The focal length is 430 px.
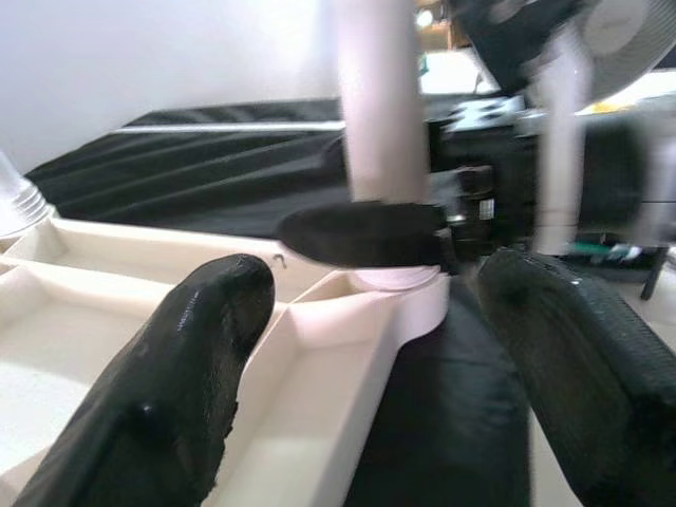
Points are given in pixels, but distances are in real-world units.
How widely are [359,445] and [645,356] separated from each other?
0.16 metres

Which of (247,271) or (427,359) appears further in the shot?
(427,359)

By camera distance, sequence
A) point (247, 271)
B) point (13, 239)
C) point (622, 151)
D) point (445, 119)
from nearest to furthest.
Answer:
point (247, 271) < point (622, 151) < point (445, 119) < point (13, 239)

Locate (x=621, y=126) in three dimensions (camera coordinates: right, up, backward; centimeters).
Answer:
(9.4, 4.3, -14.3)

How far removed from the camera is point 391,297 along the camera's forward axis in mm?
224

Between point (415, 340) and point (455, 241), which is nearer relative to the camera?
point (455, 241)

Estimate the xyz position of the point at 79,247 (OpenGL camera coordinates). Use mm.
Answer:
(-212, 4, -343)

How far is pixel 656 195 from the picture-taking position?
0.464ft

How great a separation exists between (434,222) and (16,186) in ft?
1.13

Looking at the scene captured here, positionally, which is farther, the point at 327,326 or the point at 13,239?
the point at 13,239

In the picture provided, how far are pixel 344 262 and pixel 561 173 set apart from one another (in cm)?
8.6

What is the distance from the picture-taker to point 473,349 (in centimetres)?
24.5

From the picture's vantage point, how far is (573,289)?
6.8cm

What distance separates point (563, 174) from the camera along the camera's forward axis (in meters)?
0.14

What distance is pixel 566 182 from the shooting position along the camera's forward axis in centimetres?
14.4

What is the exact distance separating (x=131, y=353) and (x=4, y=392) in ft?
0.82

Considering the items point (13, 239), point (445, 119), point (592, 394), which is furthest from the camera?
point (13, 239)

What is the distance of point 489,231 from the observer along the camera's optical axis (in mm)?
168

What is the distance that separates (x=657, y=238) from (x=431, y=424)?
5.01 inches

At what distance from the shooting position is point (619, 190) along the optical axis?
0.471 feet

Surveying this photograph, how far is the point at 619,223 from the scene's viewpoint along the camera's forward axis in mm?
150

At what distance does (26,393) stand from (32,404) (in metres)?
0.01

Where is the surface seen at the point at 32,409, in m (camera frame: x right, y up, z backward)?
(-0.166, -0.084, -0.227)
